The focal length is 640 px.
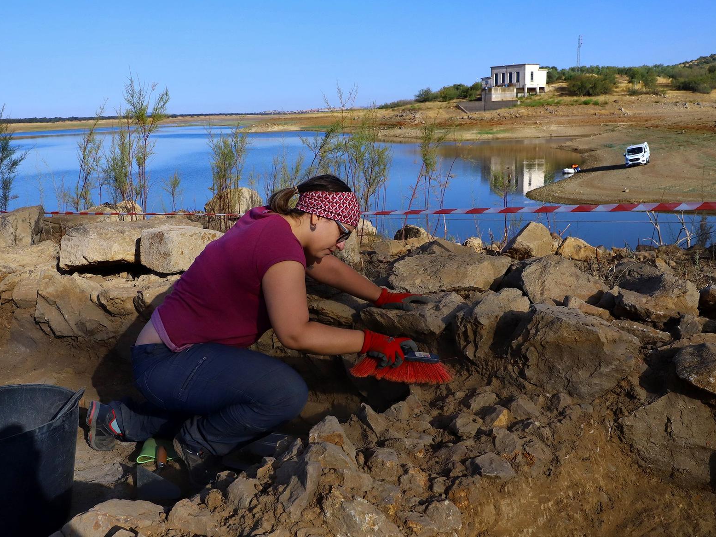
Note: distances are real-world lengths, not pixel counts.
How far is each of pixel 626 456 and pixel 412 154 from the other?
16.8 meters

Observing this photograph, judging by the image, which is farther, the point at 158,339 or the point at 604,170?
the point at 604,170

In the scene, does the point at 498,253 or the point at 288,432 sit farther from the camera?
the point at 498,253

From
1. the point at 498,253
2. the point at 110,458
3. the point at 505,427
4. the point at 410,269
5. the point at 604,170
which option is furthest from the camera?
the point at 604,170

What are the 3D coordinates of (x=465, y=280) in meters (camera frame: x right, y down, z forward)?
(0.60, 0.07, 3.62)

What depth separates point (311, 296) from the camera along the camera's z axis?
11.4ft

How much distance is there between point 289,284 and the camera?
7.59 ft

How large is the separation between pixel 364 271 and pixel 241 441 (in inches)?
77.4

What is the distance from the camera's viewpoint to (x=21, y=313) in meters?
4.24

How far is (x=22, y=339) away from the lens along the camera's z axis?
166 inches

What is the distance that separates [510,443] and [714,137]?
67.8ft

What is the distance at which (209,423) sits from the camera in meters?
2.62

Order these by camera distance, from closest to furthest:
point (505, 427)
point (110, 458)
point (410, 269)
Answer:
point (505, 427) → point (110, 458) → point (410, 269)

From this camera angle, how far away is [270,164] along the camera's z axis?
422 inches

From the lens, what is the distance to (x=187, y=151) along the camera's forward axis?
23187 millimetres

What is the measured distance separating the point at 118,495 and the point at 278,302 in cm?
117

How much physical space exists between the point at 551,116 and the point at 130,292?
2959 centimetres

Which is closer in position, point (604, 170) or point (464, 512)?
point (464, 512)

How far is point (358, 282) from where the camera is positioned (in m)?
3.04

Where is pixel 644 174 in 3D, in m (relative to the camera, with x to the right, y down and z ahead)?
(6.61, -2.17, 15.21)

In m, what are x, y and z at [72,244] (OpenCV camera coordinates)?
(-2.10, -0.18, 4.55)

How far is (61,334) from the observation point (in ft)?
13.4

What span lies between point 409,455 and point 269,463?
1.61 ft
